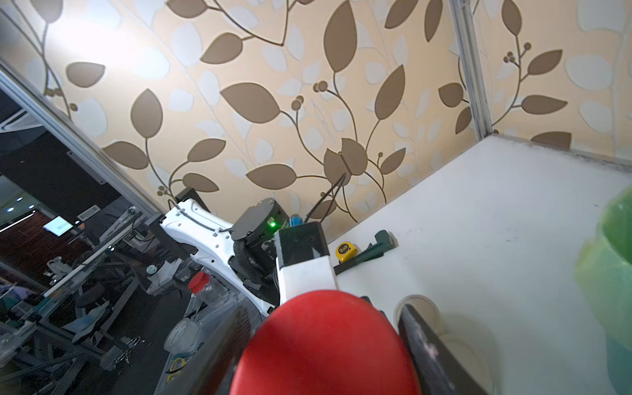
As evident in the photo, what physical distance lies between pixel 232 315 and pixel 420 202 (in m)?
0.68

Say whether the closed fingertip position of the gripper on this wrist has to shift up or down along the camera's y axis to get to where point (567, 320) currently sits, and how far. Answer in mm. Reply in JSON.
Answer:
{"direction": "down", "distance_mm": 130}

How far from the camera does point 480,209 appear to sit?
1.801ft

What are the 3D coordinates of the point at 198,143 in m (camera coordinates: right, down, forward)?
(-0.351, -0.133, 0.634)

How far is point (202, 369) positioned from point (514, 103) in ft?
2.85

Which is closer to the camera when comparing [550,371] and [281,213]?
[281,213]

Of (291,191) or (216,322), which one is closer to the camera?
(291,191)

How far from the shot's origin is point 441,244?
0.54 m

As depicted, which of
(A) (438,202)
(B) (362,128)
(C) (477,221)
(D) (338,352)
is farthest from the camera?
(B) (362,128)

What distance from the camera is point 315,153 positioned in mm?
706

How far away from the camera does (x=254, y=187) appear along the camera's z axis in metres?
0.71

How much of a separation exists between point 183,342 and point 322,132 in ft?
2.73

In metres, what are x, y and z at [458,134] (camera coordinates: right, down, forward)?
(0.481, -0.194, 0.777)

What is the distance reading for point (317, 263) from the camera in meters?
0.14

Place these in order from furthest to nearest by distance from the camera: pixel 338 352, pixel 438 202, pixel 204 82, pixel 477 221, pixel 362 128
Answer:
pixel 362 128 → pixel 438 202 → pixel 204 82 → pixel 477 221 → pixel 338 352

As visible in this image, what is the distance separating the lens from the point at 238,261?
269mm

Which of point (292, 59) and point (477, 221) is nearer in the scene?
point (477, 221)

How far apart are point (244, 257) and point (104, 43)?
2.068 ft

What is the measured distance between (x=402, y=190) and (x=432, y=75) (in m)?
0.36

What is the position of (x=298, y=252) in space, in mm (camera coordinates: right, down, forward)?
(-15, 36, 145)

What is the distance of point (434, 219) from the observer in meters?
0.60

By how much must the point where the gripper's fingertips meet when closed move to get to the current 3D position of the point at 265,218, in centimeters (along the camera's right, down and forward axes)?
(-6.1, -2.5, 14.6)

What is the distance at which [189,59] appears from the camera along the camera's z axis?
557 mm

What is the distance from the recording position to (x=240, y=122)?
0.63 meters

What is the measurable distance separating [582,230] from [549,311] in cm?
17.1

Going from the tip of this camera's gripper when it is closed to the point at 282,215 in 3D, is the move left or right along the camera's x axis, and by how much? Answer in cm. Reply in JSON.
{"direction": "left", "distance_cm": 4.4}

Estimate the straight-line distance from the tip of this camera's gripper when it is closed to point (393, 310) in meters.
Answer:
0.46
